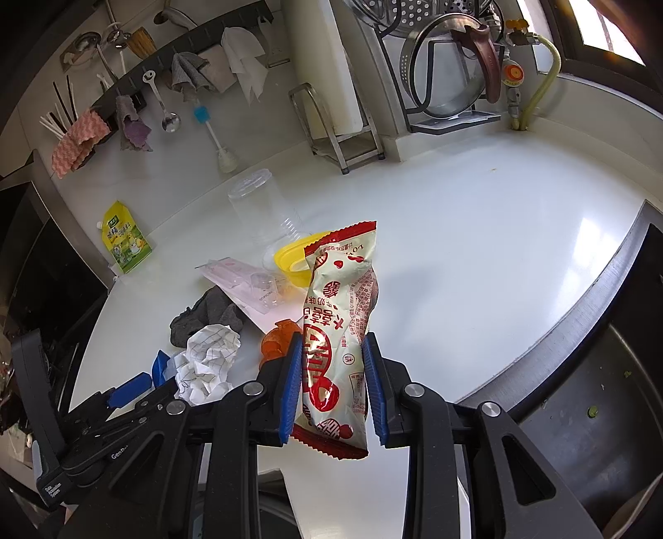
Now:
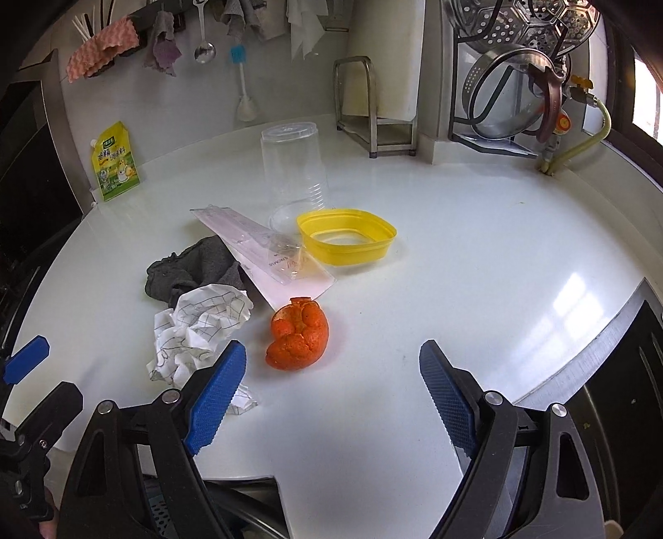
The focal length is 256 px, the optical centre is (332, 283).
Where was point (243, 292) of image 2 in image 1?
[230, 327]
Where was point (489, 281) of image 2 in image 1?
[461, 260]
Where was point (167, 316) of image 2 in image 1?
[183, 356]
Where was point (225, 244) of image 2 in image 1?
[223, 291]
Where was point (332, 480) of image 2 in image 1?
[324, 467]
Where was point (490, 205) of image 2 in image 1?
[461, 184]
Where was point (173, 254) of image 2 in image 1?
[187, 308]
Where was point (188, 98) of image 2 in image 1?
[172, 165]
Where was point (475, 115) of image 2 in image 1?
[421, 100]
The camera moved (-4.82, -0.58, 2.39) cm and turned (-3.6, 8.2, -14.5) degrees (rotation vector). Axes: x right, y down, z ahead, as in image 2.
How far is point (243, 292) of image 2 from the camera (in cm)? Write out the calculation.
In image 1: (230, 327)
Lens distortion: too large to triangulate
Depth by eye ≈ 11.8 cm
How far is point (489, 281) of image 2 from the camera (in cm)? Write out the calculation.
In image 1: (461, 260)
Lens distortion: too large to triangulate
Depth by eye ≈ 18.4 cm
